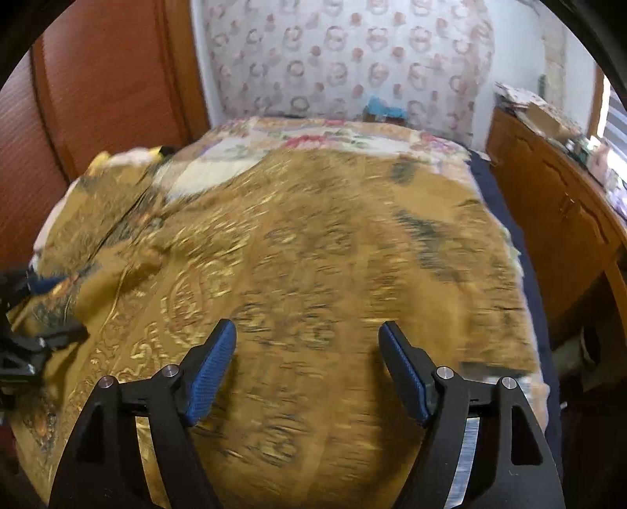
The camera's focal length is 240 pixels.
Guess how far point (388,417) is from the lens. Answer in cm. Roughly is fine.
About 10cm.
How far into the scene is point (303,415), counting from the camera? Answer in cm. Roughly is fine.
The depth is 11cm.
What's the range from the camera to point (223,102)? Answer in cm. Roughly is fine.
Maybe 178cm.
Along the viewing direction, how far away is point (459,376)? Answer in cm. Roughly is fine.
I'd say 7cm.
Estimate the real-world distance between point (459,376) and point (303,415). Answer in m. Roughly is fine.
The distance is about 0.08m.
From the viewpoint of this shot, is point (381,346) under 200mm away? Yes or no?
yes
